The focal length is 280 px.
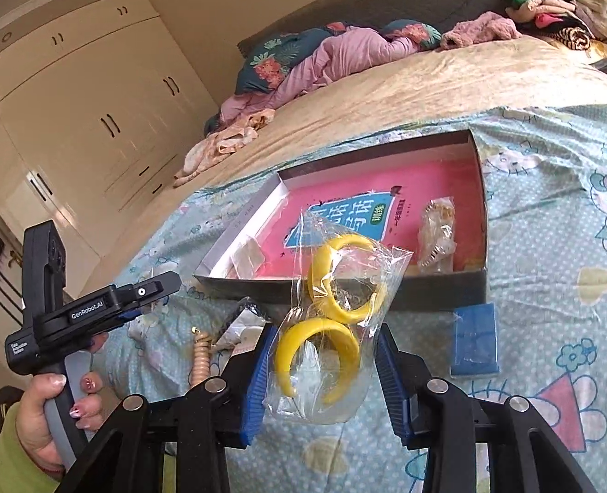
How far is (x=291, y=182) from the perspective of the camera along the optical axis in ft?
1.465

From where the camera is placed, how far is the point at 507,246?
182 mm

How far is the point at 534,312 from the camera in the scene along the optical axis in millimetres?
136

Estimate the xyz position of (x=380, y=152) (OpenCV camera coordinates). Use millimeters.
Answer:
(99, -125, 350)

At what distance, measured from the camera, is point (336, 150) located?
0.488 m

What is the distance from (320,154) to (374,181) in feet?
0.632

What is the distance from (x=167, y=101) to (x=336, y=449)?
290.8cm

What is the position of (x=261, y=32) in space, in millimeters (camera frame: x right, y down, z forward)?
(-391, -1802, 1870)

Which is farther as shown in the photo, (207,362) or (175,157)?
(175,157)

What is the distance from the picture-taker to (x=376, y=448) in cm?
13.6

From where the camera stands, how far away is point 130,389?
0.301 m

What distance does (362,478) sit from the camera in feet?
0.410

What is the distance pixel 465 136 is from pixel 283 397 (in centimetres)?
32.7

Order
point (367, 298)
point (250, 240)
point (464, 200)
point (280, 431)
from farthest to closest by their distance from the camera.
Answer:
point (250, 240), point (464, 200), point (280, 431), point (367, 298)

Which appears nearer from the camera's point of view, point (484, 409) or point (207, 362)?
point (484, 409)

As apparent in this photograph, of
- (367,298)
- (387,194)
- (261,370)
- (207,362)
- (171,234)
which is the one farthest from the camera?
(171,234)

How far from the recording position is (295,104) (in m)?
1.245

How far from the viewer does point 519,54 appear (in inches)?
22.77

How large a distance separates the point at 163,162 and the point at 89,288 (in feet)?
5.719

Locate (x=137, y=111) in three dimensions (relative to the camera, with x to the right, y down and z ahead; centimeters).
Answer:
(-147.7, -119.3, 198.4)

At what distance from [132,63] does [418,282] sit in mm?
2957

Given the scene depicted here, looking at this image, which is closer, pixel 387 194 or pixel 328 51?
pixel 387 194

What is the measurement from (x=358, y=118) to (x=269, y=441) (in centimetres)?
62.3
